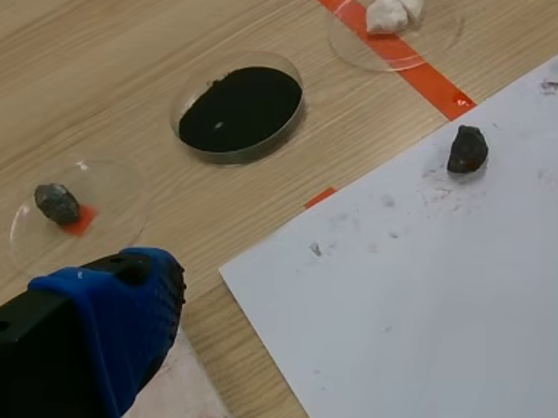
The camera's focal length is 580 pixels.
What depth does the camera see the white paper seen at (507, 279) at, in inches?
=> 10.9
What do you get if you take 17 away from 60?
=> Taking 17 away from 60 leaves 43.
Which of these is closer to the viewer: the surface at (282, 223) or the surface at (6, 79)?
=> surface at (282, 223)
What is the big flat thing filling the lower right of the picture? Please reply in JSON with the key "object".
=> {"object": "sheet of paper"}
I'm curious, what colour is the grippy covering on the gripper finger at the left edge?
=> Bright blue
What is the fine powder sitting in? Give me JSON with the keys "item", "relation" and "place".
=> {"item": "powder", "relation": "in", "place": "clear round dish"}
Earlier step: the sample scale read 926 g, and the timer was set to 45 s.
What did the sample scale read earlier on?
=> 926 g
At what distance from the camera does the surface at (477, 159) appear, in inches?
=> 12.2
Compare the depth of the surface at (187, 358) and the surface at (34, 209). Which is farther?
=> surface at (34, 209)
